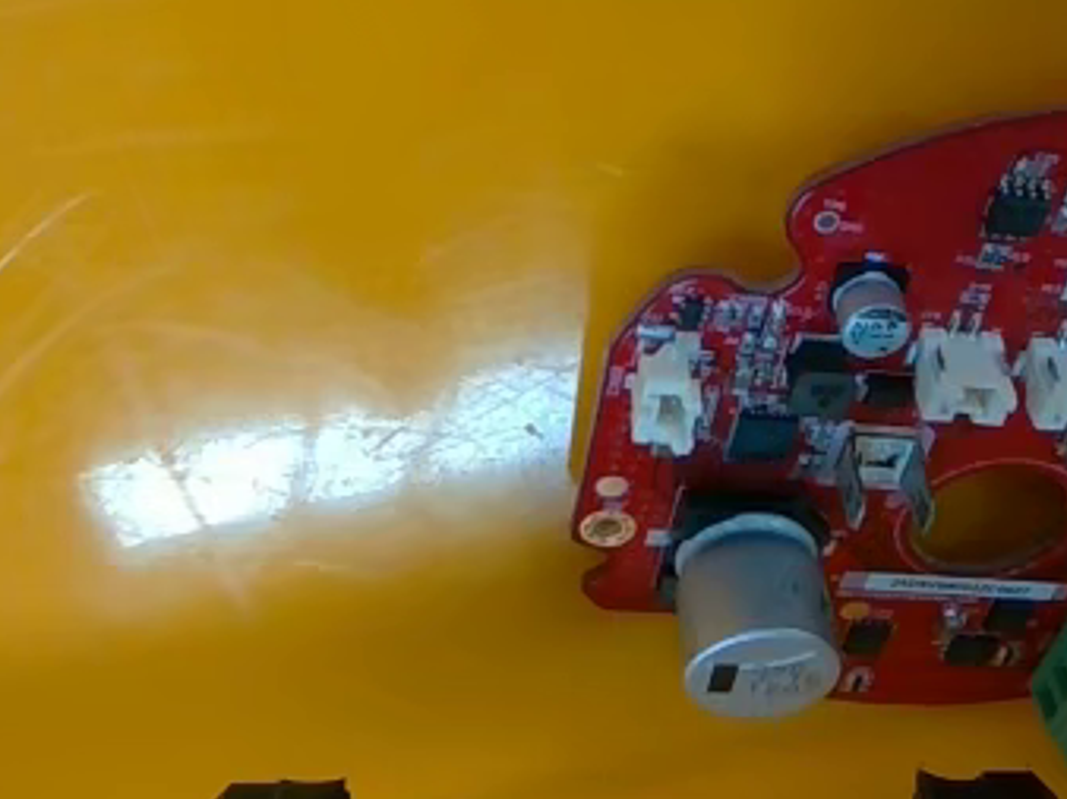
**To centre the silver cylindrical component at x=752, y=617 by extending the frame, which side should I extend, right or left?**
Right.

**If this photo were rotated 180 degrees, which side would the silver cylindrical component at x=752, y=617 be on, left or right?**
Left.

